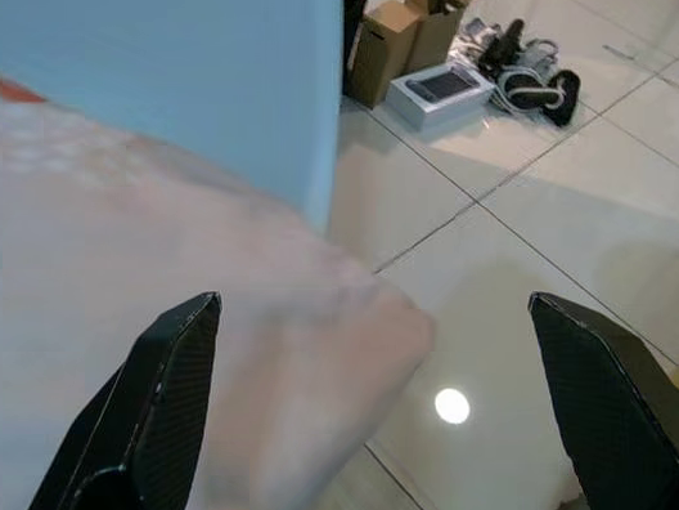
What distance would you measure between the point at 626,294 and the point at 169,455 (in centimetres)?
93.8

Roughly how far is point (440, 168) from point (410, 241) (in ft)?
0.631

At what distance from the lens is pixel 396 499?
2.079 ft

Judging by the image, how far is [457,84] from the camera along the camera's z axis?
1.074m

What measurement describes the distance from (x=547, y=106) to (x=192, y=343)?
46.32 inches

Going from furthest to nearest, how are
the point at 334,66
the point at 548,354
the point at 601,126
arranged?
the point at 601,126 → the point at 334,66 → the point at 548,354

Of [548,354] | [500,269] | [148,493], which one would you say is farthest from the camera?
[500,269]

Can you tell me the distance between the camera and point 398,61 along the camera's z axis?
100.2 centimetres

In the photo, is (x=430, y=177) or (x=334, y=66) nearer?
(x=334, y=66)

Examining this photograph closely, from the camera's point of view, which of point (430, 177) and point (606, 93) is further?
point (606, 93)

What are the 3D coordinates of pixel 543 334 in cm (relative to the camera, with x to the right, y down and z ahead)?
(4.3, 1.7, 11.2)

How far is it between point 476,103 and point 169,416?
1.118 meters

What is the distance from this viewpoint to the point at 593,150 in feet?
3.616

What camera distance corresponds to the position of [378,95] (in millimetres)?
1040

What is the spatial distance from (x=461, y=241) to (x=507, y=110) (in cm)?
41.7

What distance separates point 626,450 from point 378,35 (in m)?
0.965

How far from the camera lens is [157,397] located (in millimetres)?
77

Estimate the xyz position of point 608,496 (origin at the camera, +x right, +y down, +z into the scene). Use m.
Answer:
(0.042, 0.038, 0.084)

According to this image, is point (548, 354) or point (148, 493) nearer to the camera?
point (148, 493)

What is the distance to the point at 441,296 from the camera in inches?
32.07

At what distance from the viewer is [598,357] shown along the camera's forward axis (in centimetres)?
8.6

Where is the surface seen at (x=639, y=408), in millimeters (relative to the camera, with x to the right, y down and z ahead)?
(42, 22, 74)

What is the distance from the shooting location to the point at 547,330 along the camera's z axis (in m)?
0.108
